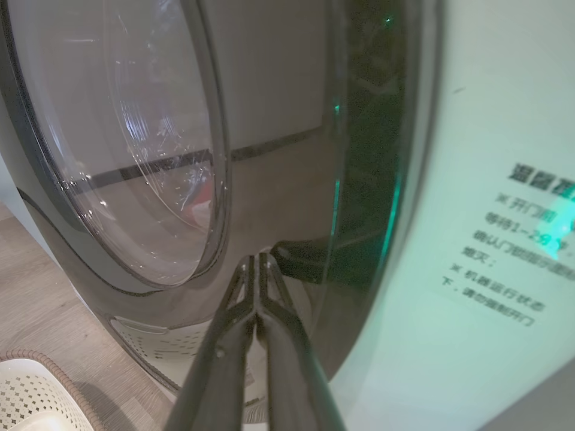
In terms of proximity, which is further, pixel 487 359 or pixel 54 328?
pixel 54 328

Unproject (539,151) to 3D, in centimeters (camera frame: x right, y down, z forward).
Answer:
(6.2, -1.6, 7.6)

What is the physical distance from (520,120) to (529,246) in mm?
37

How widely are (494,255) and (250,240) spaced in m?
0.085

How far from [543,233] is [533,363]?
50 mm

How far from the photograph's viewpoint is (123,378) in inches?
19.92

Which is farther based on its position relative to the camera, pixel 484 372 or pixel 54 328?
pixel 54 328

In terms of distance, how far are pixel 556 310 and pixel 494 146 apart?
0.056 m

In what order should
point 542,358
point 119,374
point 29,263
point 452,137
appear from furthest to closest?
point 29,263, point 119,374, point 542,358, point 452,137

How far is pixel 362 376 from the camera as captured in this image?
0.141 metres

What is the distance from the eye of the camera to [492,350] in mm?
107

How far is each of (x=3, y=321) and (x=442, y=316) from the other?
2.683 feet

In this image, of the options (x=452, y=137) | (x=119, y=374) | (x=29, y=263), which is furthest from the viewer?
(x=29, y=263)

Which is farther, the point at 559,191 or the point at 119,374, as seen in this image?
the point at 119,374

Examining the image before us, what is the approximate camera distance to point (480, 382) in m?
0.116

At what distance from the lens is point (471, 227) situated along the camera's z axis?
0.092 metres

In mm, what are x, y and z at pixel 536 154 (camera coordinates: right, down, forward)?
(61, -15, 77)

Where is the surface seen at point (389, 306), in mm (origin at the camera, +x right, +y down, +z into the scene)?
(38, 34, 114)

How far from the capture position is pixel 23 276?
64.9 centimetres

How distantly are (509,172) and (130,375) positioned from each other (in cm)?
64.3

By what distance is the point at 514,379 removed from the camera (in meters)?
0.108

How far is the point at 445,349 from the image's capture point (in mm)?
117

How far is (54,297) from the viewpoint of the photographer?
618 millimetres
